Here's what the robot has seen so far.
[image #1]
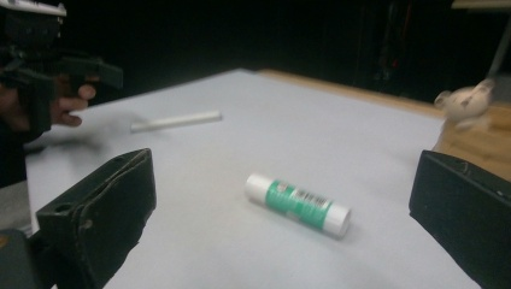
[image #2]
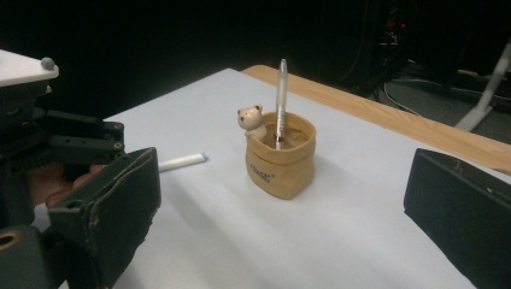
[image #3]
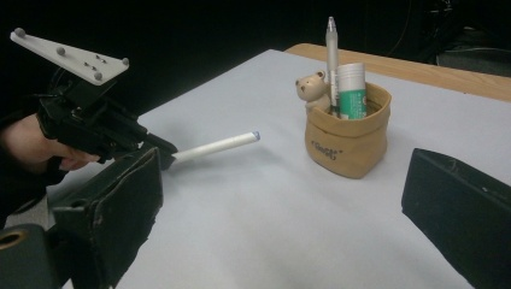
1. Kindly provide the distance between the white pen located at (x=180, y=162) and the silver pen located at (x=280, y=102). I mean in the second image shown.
Just about 16.4 cm.
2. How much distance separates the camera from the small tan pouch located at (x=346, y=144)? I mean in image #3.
Maybe 24.4 cm.
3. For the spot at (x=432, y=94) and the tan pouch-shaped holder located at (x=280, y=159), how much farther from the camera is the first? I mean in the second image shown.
Depth difference is 135.4 cm.
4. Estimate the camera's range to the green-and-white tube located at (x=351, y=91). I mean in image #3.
It's 25.0 cm away.
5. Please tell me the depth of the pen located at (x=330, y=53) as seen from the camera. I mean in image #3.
Around 26.8 cm.
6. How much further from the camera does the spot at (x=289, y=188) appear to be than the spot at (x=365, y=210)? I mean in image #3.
Something like 4.0 cm.
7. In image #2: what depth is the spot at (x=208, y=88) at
Roughly 56.7 cm from the viewpoint.
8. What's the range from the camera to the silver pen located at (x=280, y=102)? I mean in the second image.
I'd estimate 29.8 cm.
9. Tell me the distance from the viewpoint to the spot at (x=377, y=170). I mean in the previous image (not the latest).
Its depth is about 33.0 cm.
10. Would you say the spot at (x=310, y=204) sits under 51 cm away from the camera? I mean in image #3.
Yep
